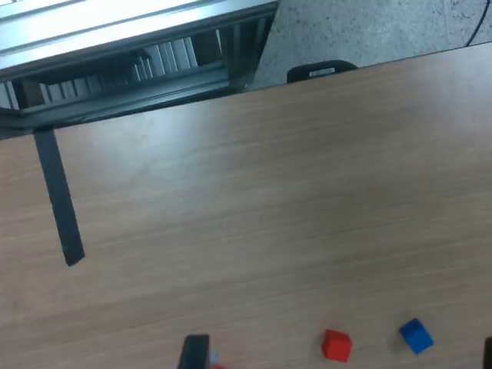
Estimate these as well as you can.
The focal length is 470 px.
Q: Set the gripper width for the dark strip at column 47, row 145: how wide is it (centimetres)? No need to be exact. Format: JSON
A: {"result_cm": 2}
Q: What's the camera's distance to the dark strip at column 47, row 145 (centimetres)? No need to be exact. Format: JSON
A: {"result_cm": 54}
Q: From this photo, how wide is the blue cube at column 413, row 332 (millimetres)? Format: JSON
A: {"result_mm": 26}
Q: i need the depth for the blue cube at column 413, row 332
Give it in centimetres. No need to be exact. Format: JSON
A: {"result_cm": 55}
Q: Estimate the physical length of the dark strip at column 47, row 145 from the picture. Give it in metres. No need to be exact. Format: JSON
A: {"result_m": 0.16}
